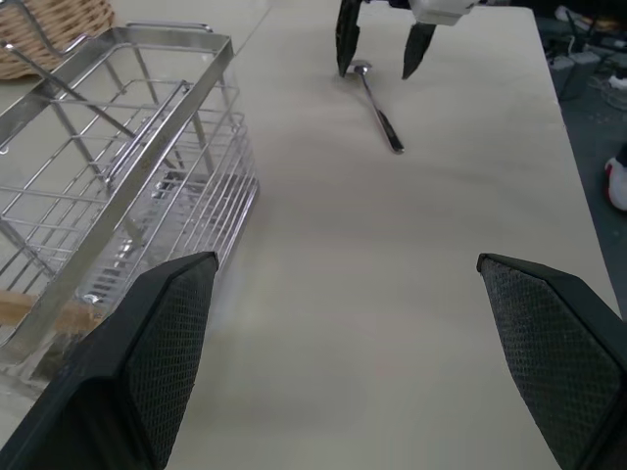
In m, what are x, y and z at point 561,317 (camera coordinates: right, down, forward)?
(0.044, 0.014, 0.068)

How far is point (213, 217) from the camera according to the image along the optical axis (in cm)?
26.1

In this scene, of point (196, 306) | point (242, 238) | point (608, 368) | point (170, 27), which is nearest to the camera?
point (608, 368)

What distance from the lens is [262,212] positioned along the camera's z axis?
0.32 m

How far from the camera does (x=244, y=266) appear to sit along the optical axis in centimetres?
28.9

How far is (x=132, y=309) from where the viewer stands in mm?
67

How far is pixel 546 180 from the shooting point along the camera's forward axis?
1.093ft

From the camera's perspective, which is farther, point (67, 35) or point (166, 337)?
point (67, 35)

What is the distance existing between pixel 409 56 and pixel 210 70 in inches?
8.72

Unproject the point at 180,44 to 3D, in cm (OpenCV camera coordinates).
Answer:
(-8.3, -12.2, 24.1)

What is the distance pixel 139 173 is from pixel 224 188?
97 mm

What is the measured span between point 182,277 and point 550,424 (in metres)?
0.08

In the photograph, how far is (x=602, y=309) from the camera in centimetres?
6.7

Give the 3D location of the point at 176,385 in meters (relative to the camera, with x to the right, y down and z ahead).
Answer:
(-0.026, 0.028, 0.073)

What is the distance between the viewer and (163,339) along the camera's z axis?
68 mm

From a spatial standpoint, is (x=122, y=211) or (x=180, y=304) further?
(x=122, y=211)

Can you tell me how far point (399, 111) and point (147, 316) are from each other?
1.246ft

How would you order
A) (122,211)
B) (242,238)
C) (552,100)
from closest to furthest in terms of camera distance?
(122,211) → (242,238) → (552,100)

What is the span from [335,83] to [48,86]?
0.29 meters

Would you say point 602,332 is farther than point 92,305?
No

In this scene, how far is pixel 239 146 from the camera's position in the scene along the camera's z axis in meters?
0.28

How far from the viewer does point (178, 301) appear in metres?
0.07

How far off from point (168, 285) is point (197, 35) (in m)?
0.21
